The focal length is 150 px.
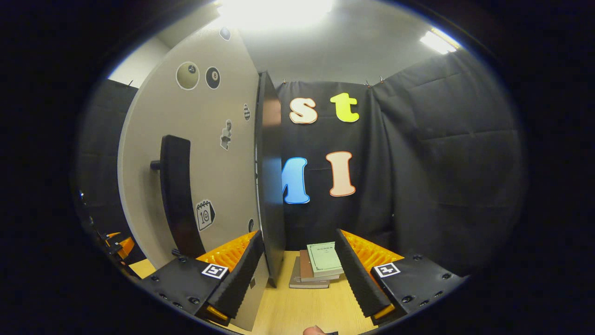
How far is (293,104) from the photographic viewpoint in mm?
277

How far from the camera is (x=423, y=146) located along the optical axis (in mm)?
186

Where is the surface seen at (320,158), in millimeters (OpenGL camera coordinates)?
(39, 25, -270)

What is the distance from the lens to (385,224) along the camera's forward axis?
24.7 centimetres

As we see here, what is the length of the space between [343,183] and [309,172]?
0.220ft

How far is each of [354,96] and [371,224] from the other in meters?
0.310

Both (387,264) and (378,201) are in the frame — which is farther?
(378,201)

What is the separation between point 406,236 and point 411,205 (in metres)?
0.074

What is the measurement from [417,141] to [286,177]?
0.833 feet

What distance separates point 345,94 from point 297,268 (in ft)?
1.269

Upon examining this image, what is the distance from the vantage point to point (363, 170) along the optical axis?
26.2 cm

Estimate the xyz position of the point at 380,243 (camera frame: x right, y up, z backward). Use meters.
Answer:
(0.172, -0.173, -0.246)

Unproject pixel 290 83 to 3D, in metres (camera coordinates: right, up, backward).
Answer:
(-0.018, 0.223, -0.280)

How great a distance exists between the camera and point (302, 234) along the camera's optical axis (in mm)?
265

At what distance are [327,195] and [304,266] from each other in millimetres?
147

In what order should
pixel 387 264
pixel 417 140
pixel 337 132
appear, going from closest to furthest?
pixel 387 264 < pixel 417 140 < pixel 337 132

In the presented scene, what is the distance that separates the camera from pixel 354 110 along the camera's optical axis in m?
0.271

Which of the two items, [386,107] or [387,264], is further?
[386,107]

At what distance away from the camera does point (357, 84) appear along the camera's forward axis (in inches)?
10.80

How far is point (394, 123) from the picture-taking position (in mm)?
233

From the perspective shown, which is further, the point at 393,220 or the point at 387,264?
the point at 393,220

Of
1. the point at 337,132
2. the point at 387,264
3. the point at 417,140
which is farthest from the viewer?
the point at 337,132

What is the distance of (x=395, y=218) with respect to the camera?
0.233m
